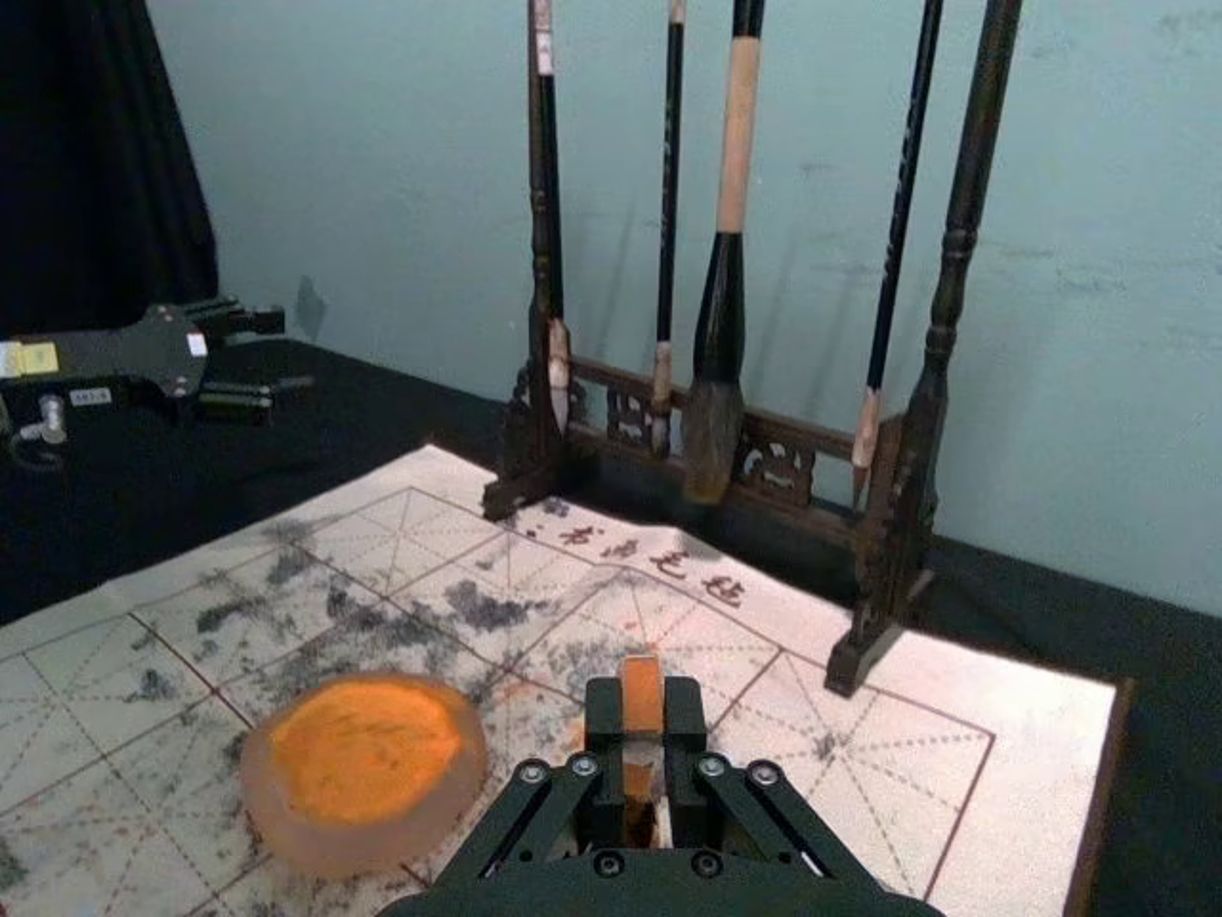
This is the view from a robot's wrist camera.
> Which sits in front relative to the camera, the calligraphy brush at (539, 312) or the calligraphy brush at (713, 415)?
calligraphy brush at (713, 415)
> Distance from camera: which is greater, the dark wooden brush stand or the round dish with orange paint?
dark wooden brush stand
